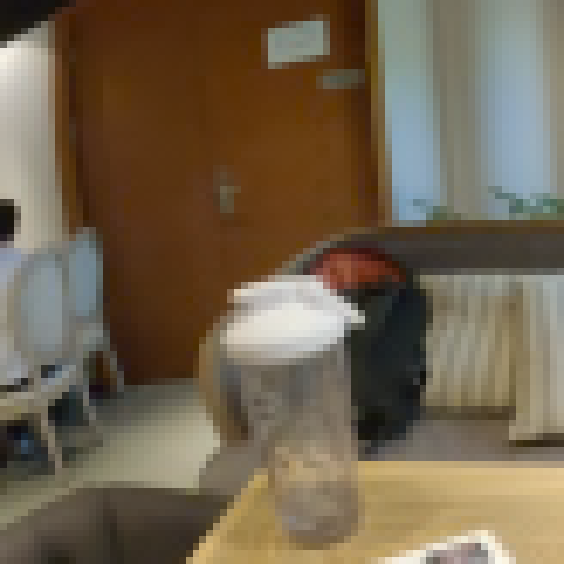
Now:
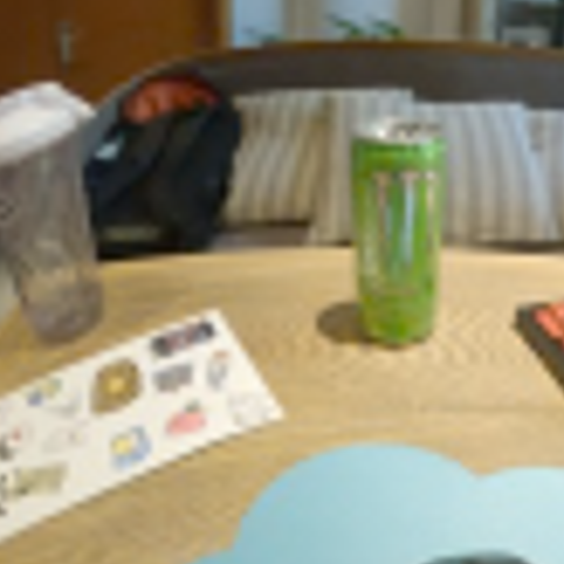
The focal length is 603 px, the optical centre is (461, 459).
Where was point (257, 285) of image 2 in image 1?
[519, 505]
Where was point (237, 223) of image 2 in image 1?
[435, 409]
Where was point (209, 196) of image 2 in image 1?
[410, 381]
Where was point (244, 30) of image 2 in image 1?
[411, 200]
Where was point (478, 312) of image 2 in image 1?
out of view
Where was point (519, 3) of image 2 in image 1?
out of view
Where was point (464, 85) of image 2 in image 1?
out of view
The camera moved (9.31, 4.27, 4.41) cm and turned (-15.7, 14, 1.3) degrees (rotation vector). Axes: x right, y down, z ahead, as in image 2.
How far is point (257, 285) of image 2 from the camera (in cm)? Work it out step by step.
In image 1: (519, 505)
Lens distortion: too large to triangulate
Depth by eye: about 47.6 cm
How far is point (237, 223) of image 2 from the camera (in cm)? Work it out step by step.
In image 1: (435, 409)
Lens distortion: too large to triangulate
Depth by eye: about 106.6 cm
